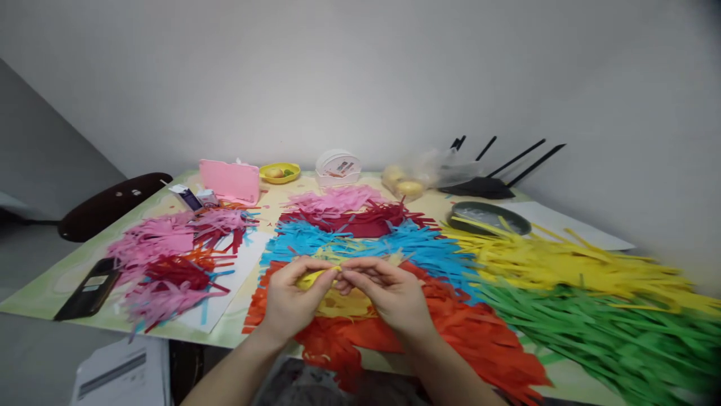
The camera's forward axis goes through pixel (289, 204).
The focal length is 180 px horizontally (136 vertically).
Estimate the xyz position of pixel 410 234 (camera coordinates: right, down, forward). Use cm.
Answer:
(31.1, 10.3, 46.3)

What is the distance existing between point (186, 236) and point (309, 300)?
1.534 feet

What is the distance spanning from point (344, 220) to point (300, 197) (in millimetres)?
186

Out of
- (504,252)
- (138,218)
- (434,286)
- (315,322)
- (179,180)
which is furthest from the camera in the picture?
(179,180)

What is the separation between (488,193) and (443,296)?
62.6 cm

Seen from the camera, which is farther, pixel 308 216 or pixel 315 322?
pixel 308 216

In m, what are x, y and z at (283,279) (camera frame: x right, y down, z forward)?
(-0.007, 0.113, 0.205)

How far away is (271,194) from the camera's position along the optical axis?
2.393 ft

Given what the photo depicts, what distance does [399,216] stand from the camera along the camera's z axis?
1.708 ft

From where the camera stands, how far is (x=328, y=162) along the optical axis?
0.67 metres

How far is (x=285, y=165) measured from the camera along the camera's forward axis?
838mm

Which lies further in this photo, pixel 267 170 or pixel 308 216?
pixel 267 170

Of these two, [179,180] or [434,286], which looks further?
[179,180]

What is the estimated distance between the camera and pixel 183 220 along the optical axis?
1.924ft

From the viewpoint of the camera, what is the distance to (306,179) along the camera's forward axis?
80.8cm

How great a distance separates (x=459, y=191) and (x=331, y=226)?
1.858 ft

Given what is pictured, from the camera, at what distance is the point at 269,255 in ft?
1.53

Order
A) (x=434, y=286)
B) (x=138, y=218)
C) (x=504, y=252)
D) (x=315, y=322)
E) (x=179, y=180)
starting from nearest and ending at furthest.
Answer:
(x=315, y=322), (x=434, y=286), (x=504, y=252), (x=138, y=218), (x=179, y=180)

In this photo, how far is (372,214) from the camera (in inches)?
22.66

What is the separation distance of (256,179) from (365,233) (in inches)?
16.07

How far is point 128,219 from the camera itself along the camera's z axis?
0.65 metres

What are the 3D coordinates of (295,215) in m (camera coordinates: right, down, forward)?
(0.021, 0.050, 0.606)

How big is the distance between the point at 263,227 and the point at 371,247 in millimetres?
316
